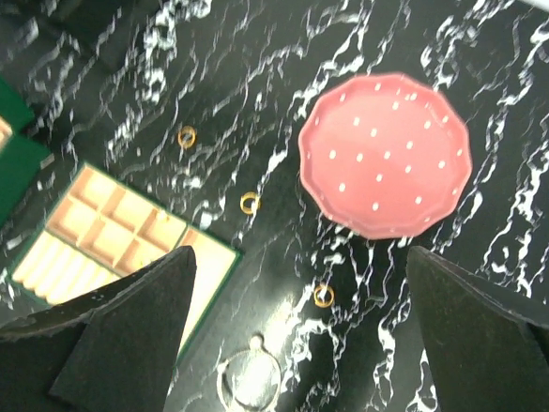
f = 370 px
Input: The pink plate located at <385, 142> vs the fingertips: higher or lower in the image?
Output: In the image, the pink plate located at <385, 142> appears higher than the fingertips.
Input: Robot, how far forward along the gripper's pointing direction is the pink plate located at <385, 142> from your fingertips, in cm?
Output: It's 25.6 cm.
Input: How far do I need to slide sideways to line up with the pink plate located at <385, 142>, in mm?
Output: About 99 mm to the right, I think.
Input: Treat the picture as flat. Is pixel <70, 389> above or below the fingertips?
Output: In the picture, pixel <70, 389> is below the fingertips.
